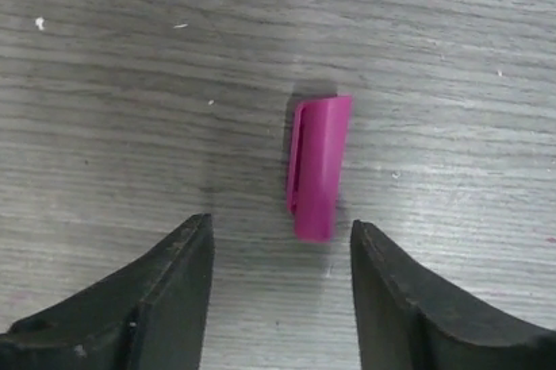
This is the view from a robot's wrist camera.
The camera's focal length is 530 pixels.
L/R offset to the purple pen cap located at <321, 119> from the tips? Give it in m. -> right by 0.011 meters
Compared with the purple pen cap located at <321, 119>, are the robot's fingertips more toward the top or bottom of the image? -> bottom
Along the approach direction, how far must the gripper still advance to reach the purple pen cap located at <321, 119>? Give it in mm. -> 19 millimeters
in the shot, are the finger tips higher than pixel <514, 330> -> yes
